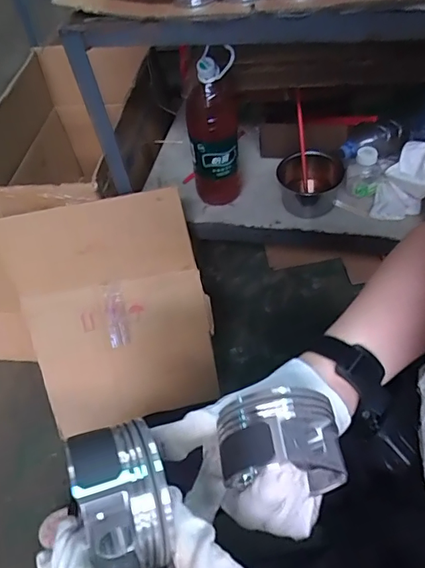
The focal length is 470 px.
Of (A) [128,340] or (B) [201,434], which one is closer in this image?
(B) [201,434]

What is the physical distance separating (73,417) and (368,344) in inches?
33.86

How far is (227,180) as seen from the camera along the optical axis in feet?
3.338

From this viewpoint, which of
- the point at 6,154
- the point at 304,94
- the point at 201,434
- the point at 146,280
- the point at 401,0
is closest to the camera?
the point at 201,434

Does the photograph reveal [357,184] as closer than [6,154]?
Yes

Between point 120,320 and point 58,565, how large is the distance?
2.744 ft

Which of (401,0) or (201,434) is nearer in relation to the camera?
(201,434)

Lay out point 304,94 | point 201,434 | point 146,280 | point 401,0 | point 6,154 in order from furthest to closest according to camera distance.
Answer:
point 6,154 → point 146,280 → point 304,94 → point 401,0 → point 201,434

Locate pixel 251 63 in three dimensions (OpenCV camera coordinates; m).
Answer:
(0.078, -0.439, 0.914)

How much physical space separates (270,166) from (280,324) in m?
0.446

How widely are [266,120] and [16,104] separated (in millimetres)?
708

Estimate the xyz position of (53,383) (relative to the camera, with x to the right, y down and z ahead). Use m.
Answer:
(-0.356, 0.221, 1.067)

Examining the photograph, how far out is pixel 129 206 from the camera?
3.075 feet

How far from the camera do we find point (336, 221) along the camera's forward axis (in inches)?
38.43

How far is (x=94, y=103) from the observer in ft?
2.749

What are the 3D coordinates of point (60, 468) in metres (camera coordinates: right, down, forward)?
(-0.358, 0.429, 1.133)

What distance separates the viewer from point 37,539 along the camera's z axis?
1.053 meters

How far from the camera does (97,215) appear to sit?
0.944 metres

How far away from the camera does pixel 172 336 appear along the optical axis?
109.5cm

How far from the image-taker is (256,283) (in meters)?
1.357

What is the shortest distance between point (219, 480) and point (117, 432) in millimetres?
93

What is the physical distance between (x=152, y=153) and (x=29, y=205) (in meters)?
0.408

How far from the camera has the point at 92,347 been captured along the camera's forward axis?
3.551ft
